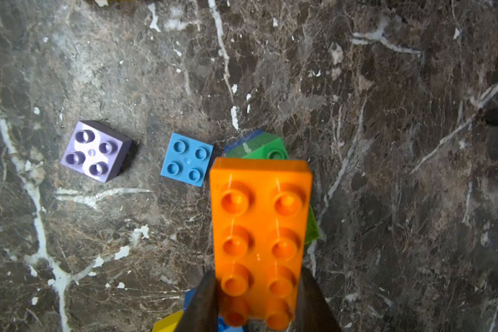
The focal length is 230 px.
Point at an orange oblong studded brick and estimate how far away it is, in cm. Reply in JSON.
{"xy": [261, 191], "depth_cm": 7.0}
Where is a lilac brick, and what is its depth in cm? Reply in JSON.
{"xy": [97, 147], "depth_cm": 16.0}
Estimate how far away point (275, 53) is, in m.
0.190
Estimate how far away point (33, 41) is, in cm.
16.2
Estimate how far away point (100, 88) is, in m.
0.173
